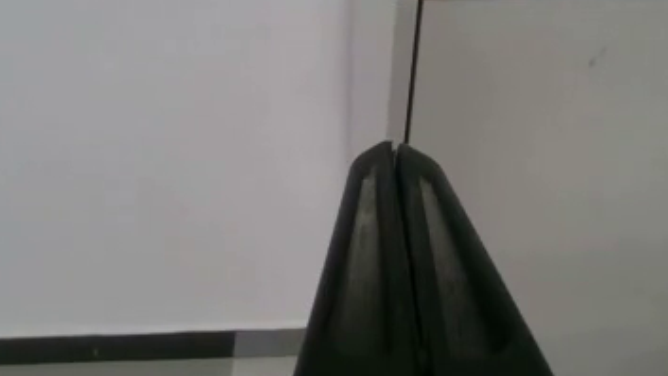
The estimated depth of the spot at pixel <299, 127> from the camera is 61.5 cm.
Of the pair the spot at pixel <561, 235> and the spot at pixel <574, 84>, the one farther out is the spot at pixel <561, 235>.
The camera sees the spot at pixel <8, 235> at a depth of 70.0 cm.
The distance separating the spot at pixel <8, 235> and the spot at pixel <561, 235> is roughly 61.1 cm.
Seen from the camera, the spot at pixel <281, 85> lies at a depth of 58.2 cm.
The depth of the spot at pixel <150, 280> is 76.8 cm.
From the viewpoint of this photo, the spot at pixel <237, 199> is 67.8 cm away.
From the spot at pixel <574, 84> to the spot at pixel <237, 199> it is 45.9 cm.
